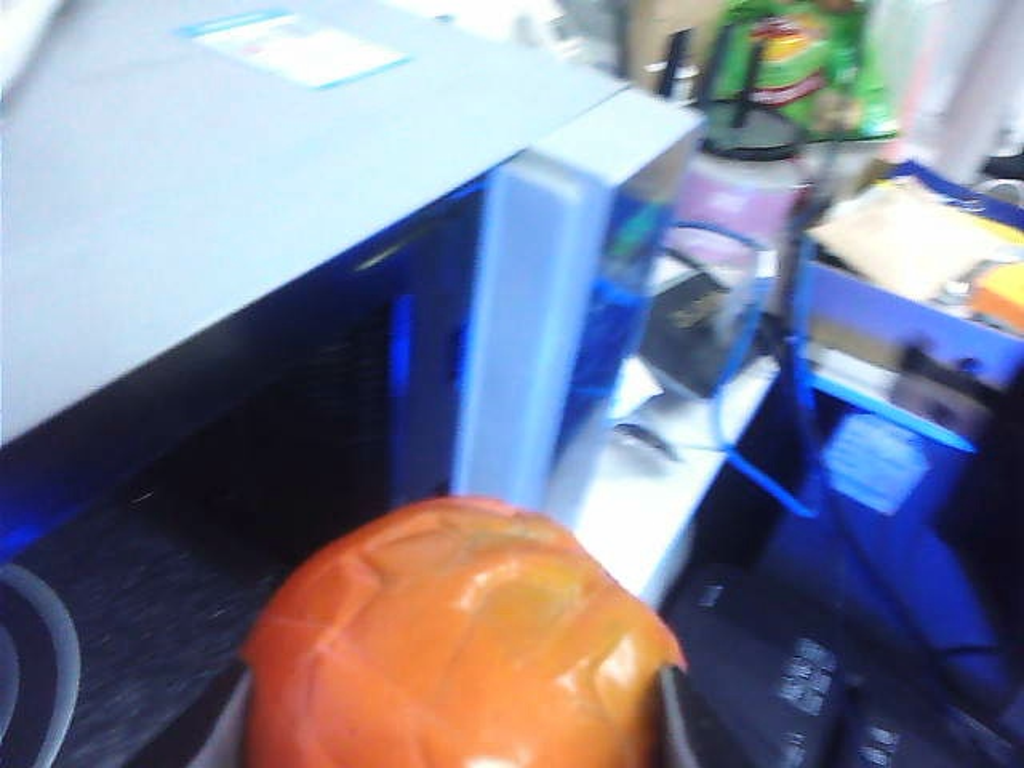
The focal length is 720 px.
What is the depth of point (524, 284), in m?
0.232
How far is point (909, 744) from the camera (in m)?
0.629
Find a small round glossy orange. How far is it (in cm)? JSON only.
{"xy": [453, 636], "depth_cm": 9.4}
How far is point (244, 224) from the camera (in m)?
0.160
